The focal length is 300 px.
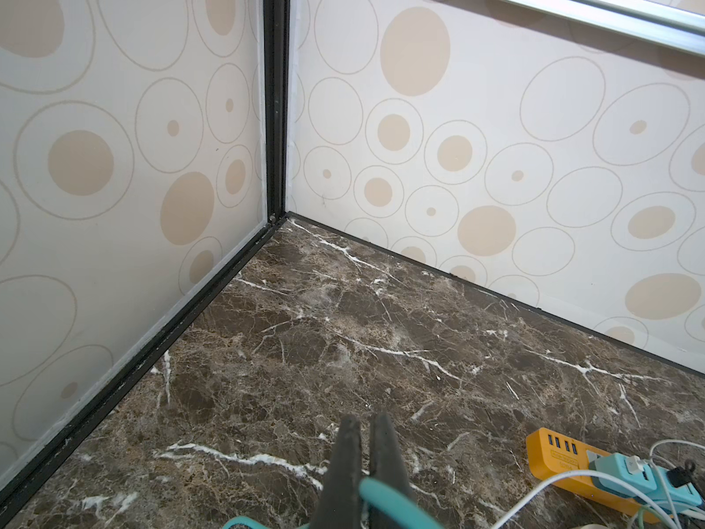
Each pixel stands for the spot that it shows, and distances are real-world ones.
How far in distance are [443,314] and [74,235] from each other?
508 millimetres

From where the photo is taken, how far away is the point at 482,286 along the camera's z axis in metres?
0.635

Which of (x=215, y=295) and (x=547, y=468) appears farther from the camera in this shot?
(x=215, y=295)

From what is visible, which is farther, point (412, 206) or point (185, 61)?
point (412, 206)

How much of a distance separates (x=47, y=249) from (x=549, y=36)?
0.618 meters

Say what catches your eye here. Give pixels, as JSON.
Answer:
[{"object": "teal cable", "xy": [387, 497]}]

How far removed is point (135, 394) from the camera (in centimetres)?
35.3

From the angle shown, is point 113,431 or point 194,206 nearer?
point 113,431

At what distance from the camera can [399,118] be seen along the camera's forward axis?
503mm

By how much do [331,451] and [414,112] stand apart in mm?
482

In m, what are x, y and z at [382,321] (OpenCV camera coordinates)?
(0.051, 0.088, 0.491)

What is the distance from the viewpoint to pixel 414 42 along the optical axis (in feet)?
1.428

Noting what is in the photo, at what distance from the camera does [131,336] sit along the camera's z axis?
0.422 meters

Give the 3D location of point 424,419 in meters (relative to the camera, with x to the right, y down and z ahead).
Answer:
(0.098, 0.193, 0.391)

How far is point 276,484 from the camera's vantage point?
12.46 inches

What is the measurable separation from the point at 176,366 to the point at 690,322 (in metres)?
0.873

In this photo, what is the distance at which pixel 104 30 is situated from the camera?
0.888ft

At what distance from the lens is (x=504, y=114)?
44.9 centimetres
